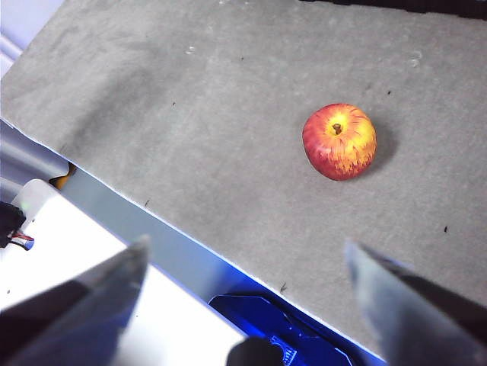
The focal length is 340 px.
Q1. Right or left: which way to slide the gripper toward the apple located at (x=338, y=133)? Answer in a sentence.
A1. With the gripper as reference, the apple located at (x=338, y=133) sits to the right.

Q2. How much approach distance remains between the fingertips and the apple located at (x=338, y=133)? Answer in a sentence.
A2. The fingertips would draw even with the apple located at (x=338, y=133) after a forward move of 0.208 m.

